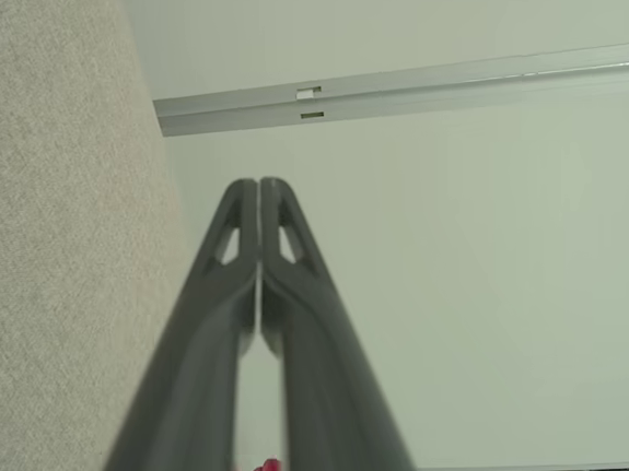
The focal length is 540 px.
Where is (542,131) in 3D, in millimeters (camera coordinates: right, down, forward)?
(339, -158, 830)

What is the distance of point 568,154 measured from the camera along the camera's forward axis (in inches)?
33.72

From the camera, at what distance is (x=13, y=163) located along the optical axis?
218 millimetres

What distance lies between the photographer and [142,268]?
0.36 m

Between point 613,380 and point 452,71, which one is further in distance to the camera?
point 613,380

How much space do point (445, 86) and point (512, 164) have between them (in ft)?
0.59

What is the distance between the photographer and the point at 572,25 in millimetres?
722

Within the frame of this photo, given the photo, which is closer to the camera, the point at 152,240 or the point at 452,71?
the point at 152,240

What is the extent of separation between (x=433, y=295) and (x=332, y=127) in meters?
0.40

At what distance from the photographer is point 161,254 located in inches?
15.73

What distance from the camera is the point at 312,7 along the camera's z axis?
0.69 m

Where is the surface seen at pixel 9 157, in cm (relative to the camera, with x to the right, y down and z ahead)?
(-13.3, -3.3, 21.5)

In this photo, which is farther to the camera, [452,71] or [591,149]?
[591,149]

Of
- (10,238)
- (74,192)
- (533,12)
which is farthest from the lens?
(533,12)

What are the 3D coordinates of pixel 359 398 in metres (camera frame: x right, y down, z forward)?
(0.005, 0.018, 0.065)

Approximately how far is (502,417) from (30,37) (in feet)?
4.15

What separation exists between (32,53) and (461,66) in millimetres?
635

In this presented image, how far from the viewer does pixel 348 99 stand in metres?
0.79

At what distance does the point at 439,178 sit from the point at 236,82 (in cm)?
35.9

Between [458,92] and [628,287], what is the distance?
514 mm

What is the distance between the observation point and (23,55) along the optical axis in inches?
8.94

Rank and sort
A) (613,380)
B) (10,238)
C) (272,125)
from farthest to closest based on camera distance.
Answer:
1. (613,380)
2. (272,125)
3. (10,238)

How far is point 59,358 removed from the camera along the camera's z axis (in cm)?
25.3
